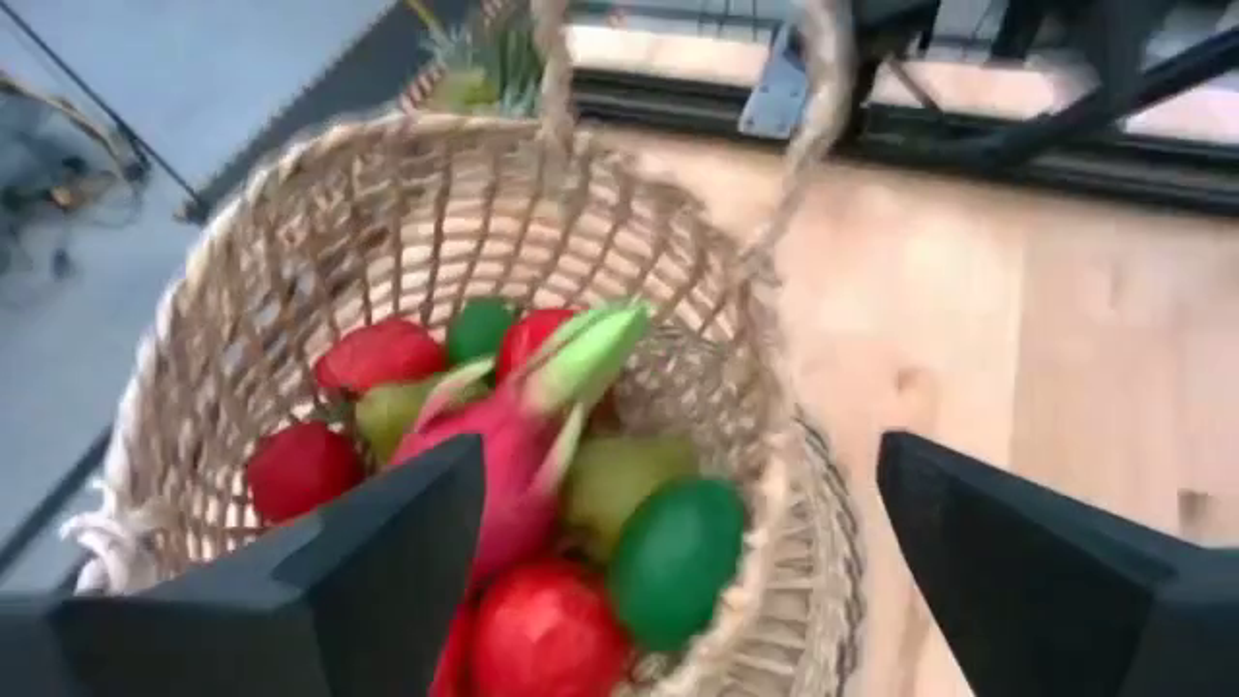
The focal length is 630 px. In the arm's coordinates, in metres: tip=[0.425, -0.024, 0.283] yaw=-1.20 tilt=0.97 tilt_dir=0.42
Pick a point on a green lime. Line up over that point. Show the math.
Green lime: pixel (674, 562)
Spot straight below the gripper: (685, 692)
Offset right in the image ~ -0.003 m
Offset up in the image ~ 0.034 m
Image right, in the arm's axes = (cos(yaw), sin(yaw)) = (cos(-1.20), sin(-1.20)) = (0.362, -0.932)
Image up, in the arm's axes = (-sin(yaw), cos(yaw)) = (0.932, 0.362)
Move = offset right * image right + offset up * image up = -0.003 * (0.362, -0.932) + 0.034 * (0.932, 0.362) = (0.031, 0.015) m
New position = tip + move = (0.425, -0.024) + (0.031, 0.015) = (0.456, -0.009) m
Length of the move = sqrt(0.031**2 + 0.015**2) = 0.034 m
Already lined up (within 0.02 m)? 0.034 >= 0.02, so no
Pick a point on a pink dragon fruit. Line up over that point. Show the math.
Pink dragon fruit: pixel (510, 444)
Spot straight below the gripper: (685, 692)
Offset right in the image ~ -0.073 m
Offset up in the image ~ 0.082 m
Image right, in the arm's axes = (cos(yaw), sin(yaw)) = (cos(-1.20), sin(-1.20)) = (0.362, -0.932)
Image up, in the arm's axes = (-sin(yaw), cos(yaw)) = (0.932, 0.362)
Move = offset right * image right + offset up * image up = -0.073 * (0.362, -0.932) + 0.082 * (0.932, 0.362) = (0.050, 0.098) m
New position = tip + move = (0.425, -0.024) + (0.050, 0.098) = (0.475, 0.074) m
Length of the move = sqrt(0.050**2 + 0.098**2) = 0.110 m
Already lined up (within 0.02 m)? 0.110 >= 0.02, so no
